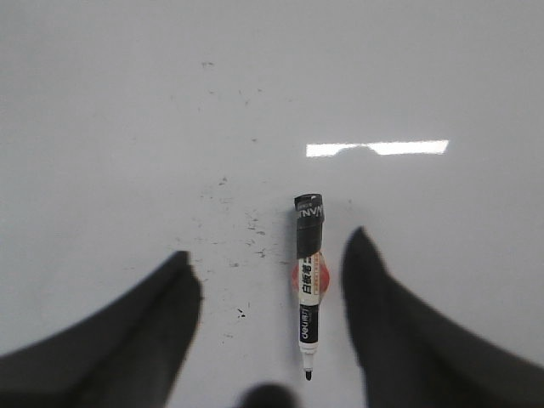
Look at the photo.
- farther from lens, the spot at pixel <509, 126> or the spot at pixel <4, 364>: The spot at pixel <509, 126>.
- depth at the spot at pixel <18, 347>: 34.3 centimeters.
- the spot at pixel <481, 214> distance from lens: 33.0 centimeters.
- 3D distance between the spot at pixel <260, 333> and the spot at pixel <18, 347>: 19.9 centimeters.
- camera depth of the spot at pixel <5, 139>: 33.2 centimeters.
